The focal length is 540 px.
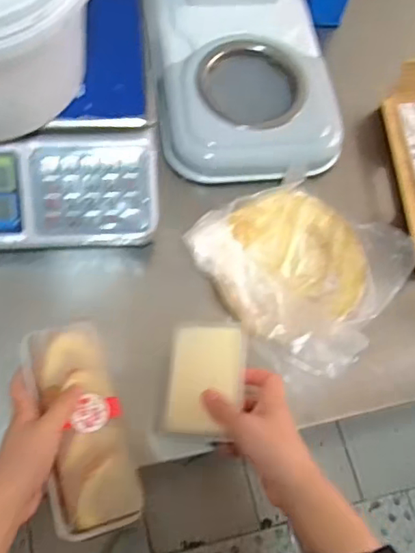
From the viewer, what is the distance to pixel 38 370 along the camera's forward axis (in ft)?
1.692

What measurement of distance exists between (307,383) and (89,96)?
0.391 m

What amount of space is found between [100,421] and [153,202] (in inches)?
9.23

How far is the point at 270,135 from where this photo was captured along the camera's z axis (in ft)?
2.229

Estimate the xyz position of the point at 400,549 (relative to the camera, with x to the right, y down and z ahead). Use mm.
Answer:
(432, 612, 1275)

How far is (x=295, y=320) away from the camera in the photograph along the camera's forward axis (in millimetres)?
596

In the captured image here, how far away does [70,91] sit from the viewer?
0.548 m

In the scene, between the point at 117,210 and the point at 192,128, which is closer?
the point at 117,210

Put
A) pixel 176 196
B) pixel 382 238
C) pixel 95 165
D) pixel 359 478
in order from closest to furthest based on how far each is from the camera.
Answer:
pixel 95 165, pixel 382 238, pixel 176 196, pixel 359 478

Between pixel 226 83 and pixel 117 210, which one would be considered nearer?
pixel 117 210

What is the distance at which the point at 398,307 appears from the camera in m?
0.655

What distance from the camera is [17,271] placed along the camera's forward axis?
0.600 meters

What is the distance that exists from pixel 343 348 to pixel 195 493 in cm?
79.0

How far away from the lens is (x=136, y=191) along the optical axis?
0.580 meters

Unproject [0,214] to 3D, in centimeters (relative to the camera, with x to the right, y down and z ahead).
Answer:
(-22.3, -6.6, 56.6)

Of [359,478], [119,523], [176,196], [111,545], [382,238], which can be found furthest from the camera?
[359,478]

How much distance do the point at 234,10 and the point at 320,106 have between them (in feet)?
0.611

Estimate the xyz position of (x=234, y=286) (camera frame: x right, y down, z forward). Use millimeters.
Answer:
(28, 10, 592)

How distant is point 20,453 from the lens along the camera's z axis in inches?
17.55

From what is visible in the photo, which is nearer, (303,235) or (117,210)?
(117,210)

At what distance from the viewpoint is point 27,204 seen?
22.27 inches

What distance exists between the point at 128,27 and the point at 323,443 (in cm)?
102.7

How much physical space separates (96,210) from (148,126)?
10.6 cm
